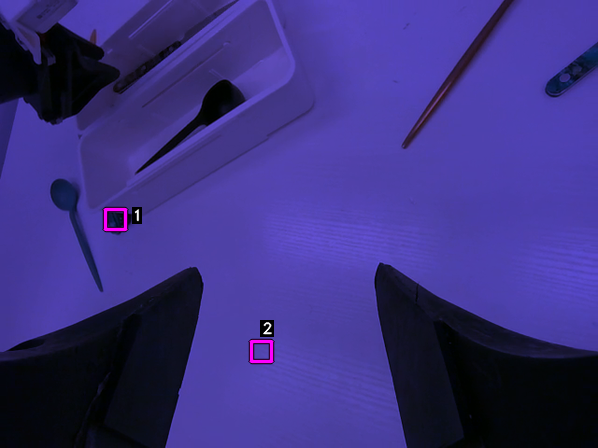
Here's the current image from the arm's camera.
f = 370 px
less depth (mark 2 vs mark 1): Mark 2.
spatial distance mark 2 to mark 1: 24.6 cm.
